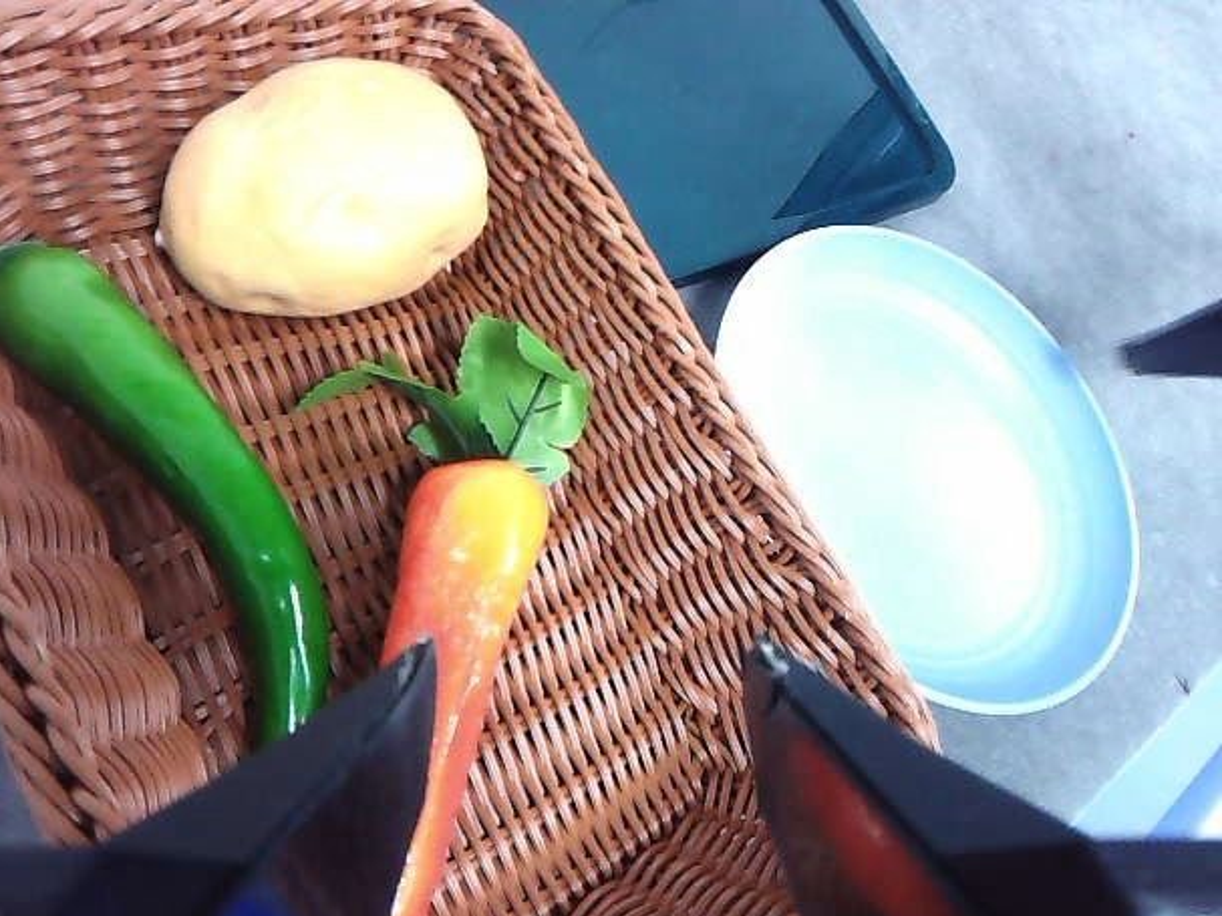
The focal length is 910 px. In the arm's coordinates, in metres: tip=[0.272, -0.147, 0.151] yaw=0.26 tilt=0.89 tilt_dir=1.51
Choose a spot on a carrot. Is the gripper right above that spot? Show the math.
Carrot: pixel (478, 512)
Going straight down, the gripper lands at: (413, 798)
Error right in the picture ≈ 0.002 m
Error up in the picture ≈ 0.064 m
Picture right, in the arm's axes = (cos(yaw), sin(yaw)) = (cos(0.26), sin(0.26)) = (0.966, 0.257)
Picture up, in the arm's axes = (-sin(yaw), cos(yaw)) = (-0.257, 0.966)
Move = error right × picture right + error up × picture up = 0.002 × (0.966, 0.257) + 0.064 × (-0.257, 0.966) = (-0.015, 0.062) m
New position = tip + move = (0.272, -0.147) + (-0.015, 0.062) = (0.257, -0.085) m
Distance to move = √((-0.015)² + 0.062²) = 0.064 m
Lined up (within 0.02 m)? 0.064 ≥ 0.02, so no
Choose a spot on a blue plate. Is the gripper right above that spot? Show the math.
Blue plate: pixel (933, 427)
Going straight down, the gripper lands at: (413, 798)
Error right in the picture ≈ 0.207 m
Error up in the picture ≈ 0.159 m
Picture right, in the arm's axes = (cos(yaw), sin(yaw)) = (cos(0.26), sin(0.26)) = (0.966, 0.257)
Picture up, in the arm's axes = (-sin(yaw), cos(yaw)) = (-0.257, 0.966)
Move = error right × picture right + error up × picture up = 0.207 × (0.966, 0.257) + 0.159 × (-0.257, 0.966) = (0.159, 0.207) m
New position = tip + move = (0.272, -0.147) + (0.159, 0.207) = (0.431, 0.060) m
Distance to move = √(0.159² + 0.207²) = 0.261 m
Lined up (within 0.02 m)? 0.261 ≥ 0.02, so no
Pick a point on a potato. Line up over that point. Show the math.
Potato: pixel (329, 190)
Going straight down, the gripper lands at: (413, 798)
Error right in the picture ≈ -0.046 m
Error up in the picture ≈ 0.137 m
Picture right, in the arm's axes = (cos(yaw), sin(yaw)) = (cos(0.26), sin(0.26)) = (0.966, 0.257)
Picture up, in the arm's axes = (-sin(yaw), cos(yaw)) = (-0.257, 0.966)
Move = error right × picture right + error up × picture up = -0.046 × (0.966, 0.257) + 0.137 × (-0.257, 0.966) = (-0.080, 0.121) m
New position = tip + move = (0.272, -0.147) + (-0.080, 0.121) = (0.192, -0.026) m
Distance to move = √((-0.080)² + 0.121²) = 0.145 m
Lined up before the move (within 0.02 m)? 0.145 ≥ 0.02, so no
